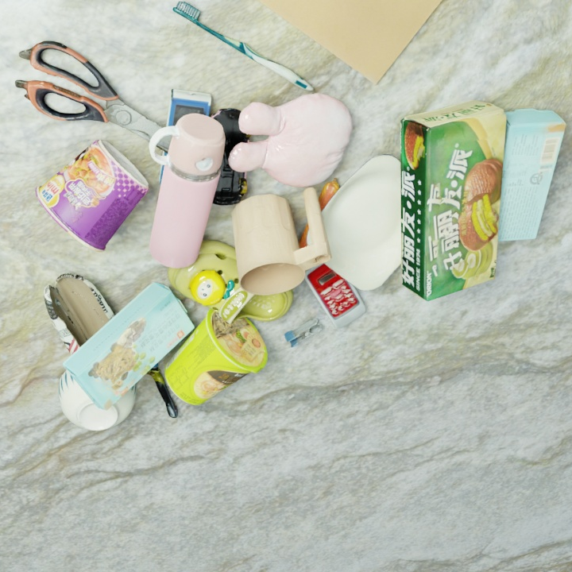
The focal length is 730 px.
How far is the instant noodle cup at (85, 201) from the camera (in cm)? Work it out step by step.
Edges: (61, 226), (128, 159)
Real size across the line of sight: about 11.4 cm
Apparent size = sqrt((128 - 61)^2 + (226 - 159)^2) = 95 px
Depth = focal length * real size / apparent size = 730 * 11.4 / 95 = 87.6 cm
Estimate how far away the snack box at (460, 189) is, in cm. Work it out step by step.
Edges: (456, 105), (455, 292)
Real size across the line of sight: about 24.0 cm
Apparent size = sqrt((456 - 455)^2 + (292 - 105)^2) = 187 px
Depth = focal length * real size / apparent size = 730 * 24.0 / 187 = 93.7 cm
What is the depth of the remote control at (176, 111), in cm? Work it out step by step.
Edges: (181, 89), (166, 151)
Real size across the line of sight: about 7.7 cm
Apparent size = sqrt((181 - 166)^2 + (151 - 89)^2) = 64 px
Depth = focal length * real size / apparent size = 730 * 7.7 / 64 = 87.8 cm
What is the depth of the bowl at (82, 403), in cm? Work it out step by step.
Edges: (58, 389), (133, 407)
Real size across the line of sight: about 11.4 cm
Apparent size = sqrt((133 - 58)^2 + (407 - 389)^2) = 77 px
Depth = focal length * real size / apparent size = 730 * 11.4 / 77 = 108.1 cm
